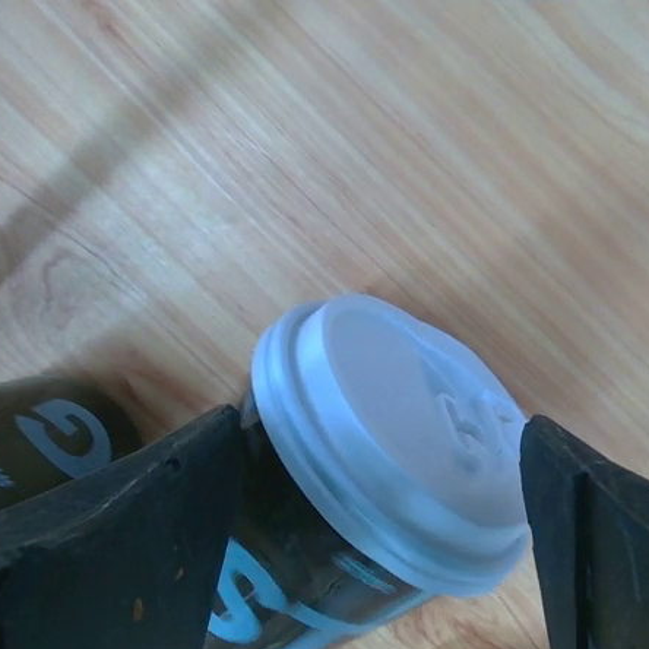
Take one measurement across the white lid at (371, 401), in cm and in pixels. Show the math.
Physical size ~ 8.1 cm
Opposite edges: (295, 310), (510, 568)
Apparent size = sqrt((510 - 295)**2 + (568 - 310)**2) = 336 px
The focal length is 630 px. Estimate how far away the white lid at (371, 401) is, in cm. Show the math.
Depth = focal length * physical size / apparent size = 630 * 8.1 / 336 = 15.2 cm
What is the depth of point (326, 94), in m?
0.196
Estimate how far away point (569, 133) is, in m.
0.193
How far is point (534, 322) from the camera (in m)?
0.208
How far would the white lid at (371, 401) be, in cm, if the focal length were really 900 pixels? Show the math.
Depth = focal length * physical size / apparent size = 900 * 8.1 / 336 = 21.7 cm
